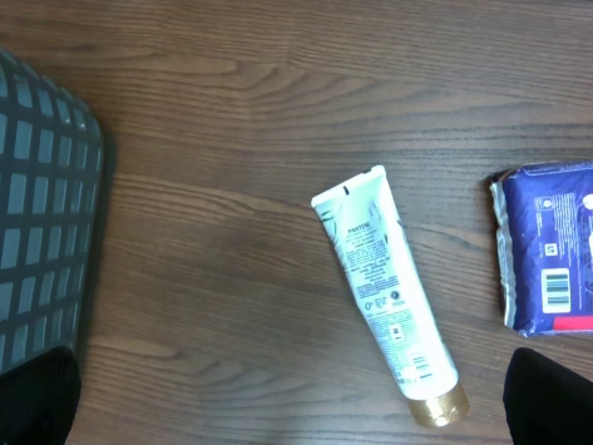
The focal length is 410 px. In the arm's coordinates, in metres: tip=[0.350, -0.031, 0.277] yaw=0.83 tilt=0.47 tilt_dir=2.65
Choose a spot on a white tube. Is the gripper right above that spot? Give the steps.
White tube: pixel (354, 207)
Going straight down, the gripper lands at: (322, 262)
Offset right in the picture: about 0.028 m
Offset up in the picture: about 0.050 m
Picture right, in the arm's axes = (cos(yaw), sin(yaw)) = (cos(0.83), sin(0.83)) = (0.675, 0.738)
Picture up, in the arm's axes = (-sin(yaw), cos(yaw)) = (-0.738, 0.675)
Move = offset right * picture right + offset up * picture up = 0.028 * (0.675, 0.738) + 0.050 * (-0.738, 0.675) = (-0.018, 0.054) m
New position = tip + move = (0.350, -0.031) + (-0.018, 0.054) = (0.332, 0.023) m
Length of the move = sqrt((-0.018)^2 + 0.054^2) = 0.057 m
Lined up (within 0.02 m)? 0.057 >= 0.02, so no
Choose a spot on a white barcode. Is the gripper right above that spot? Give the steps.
White barcode: pixel (557, 275)
Going straight down, the gripper lands at: (322, 262)
Offset right in the picture: about 0.176 m
Offset up in the picture: about -0.001 m
Picture right, in the arm's axes = (cos(yaw), sin(yaw)) = (cos(0.83), sin(0.83)) = (0.675, 0.738)
Picture up, in the arm's axes = (-sin(yaw), cos(yaw)) = (-0.738, 0.675)
Move = offset right * picture right + offset up * picture up = 0.176 * (0.675, 0.738) + (-0.001) * (-0.738, 0.675) = (0.120, 0.129) m
New position = tip + move = (0.350, -0.031) + (0.120, 0.129) = (0.470, 0.098) m
Length of the move = sqrt(0.120^2 + 0.129^2) = 0.176 m
Lined up (within 0.02 m)? 0.176 >= 0.02, so no
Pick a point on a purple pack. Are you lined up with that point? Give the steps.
Purple pack: pixel (591, 213)
Going straight down, the gripper lands at: (322, 262)
Offset right in the picture: about 0.195 m
Offset up in the picture: about 0.044 m
Picture right, in the arm's axes = (cos(yaw), sin(yaw)) = (cos(0.83), sin(0.83)) = (0.675, 0.738)
Picture up, in the arm's axes = (-sin(yaw), cos(yaw)) = (-0.738, 0.675)
Move = offset right * picture right + offset up * picture up = 0.195 * (0.675, 0.738) + 0.044 * (-0.738, 0.675) = (0.099, 0.174) m
New position = tip + move = (0.350, -0.031) + (0.099, 0.174) = (0.449, 0.143) m
Length of the move = sqrt(0.099^2 + 0.174^2) = 0.200 m
Lined up (within 0.02 m)? 0.200 >= 0.02, so no
